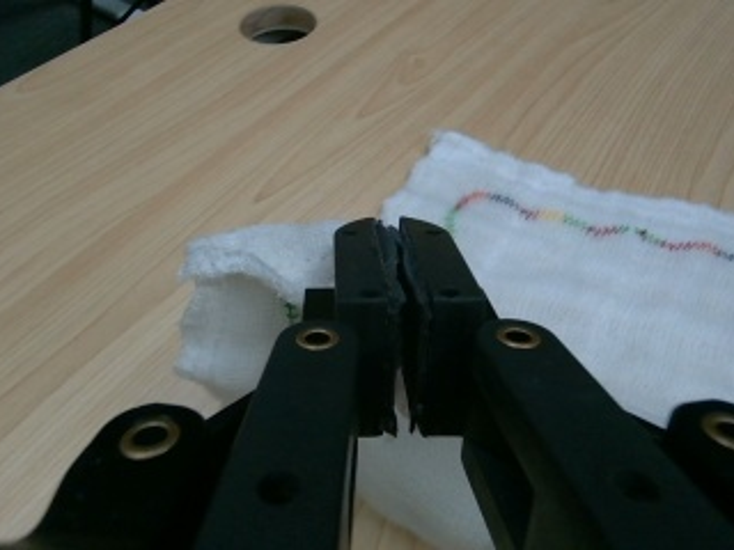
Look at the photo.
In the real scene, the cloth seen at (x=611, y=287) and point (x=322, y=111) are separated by 6.6 inches, point to point.
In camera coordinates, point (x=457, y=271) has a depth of 3.6 inches.
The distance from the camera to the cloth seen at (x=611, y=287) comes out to 7.9 inches.
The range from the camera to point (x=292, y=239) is 4.4 inches.
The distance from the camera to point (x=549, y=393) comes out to 2.5 inches.
